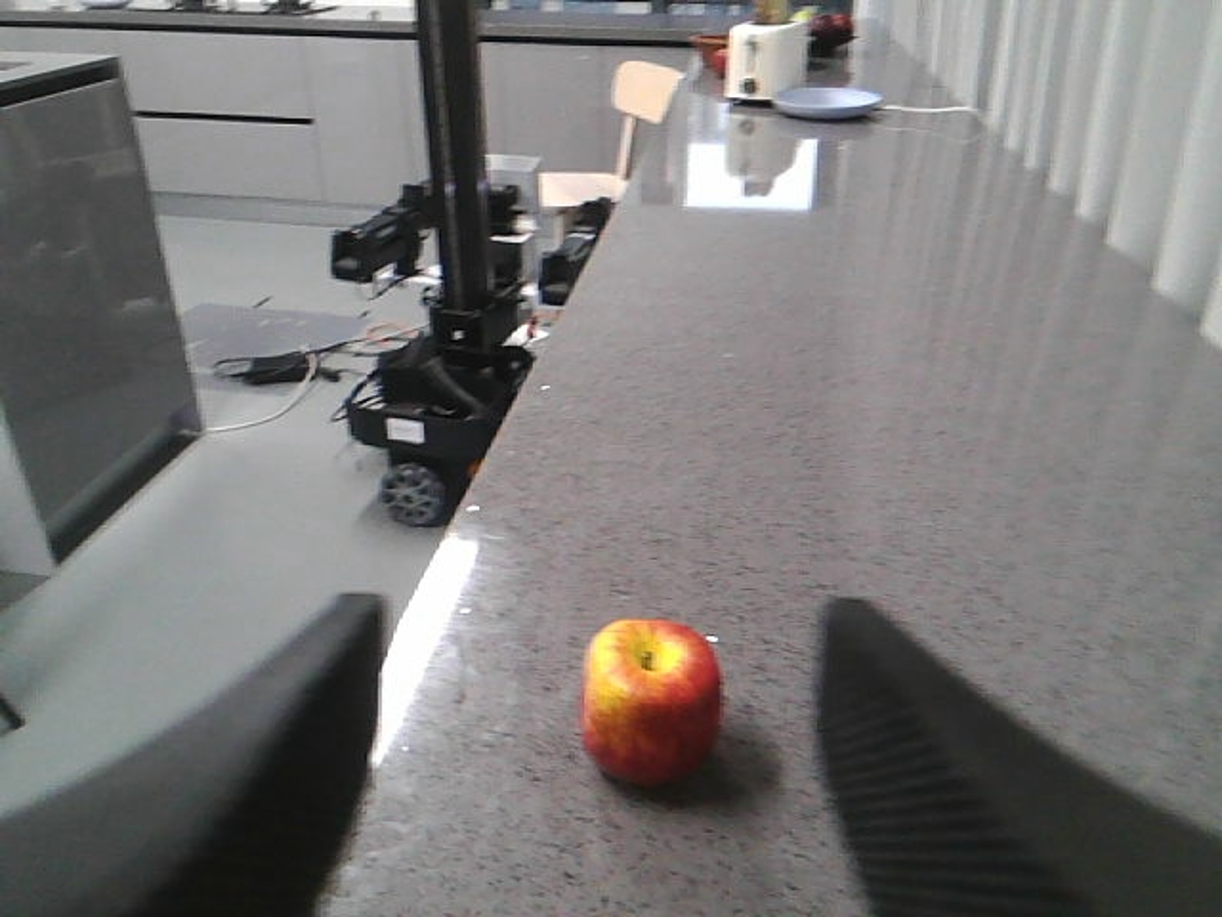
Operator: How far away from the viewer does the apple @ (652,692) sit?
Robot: ~425 mm
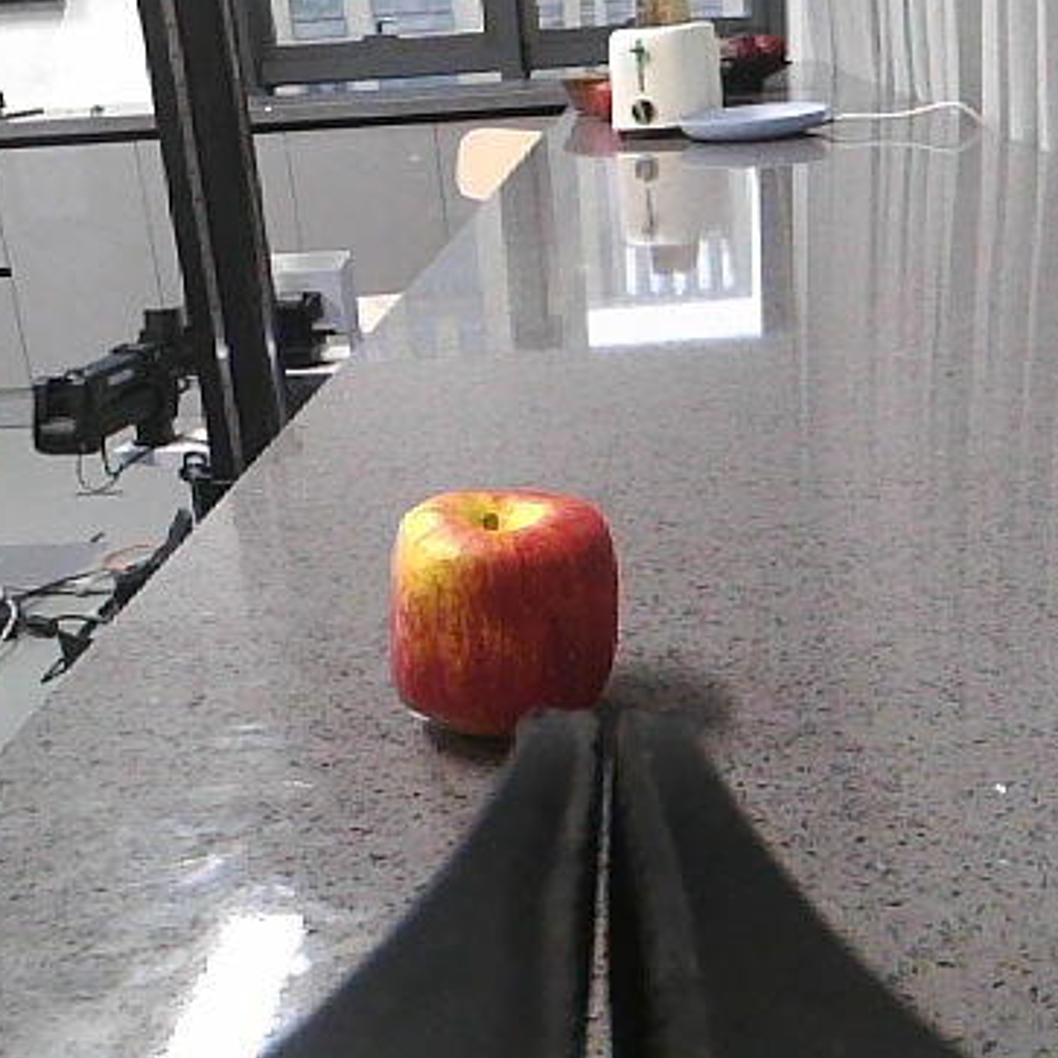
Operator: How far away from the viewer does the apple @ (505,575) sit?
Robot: ~389 mm
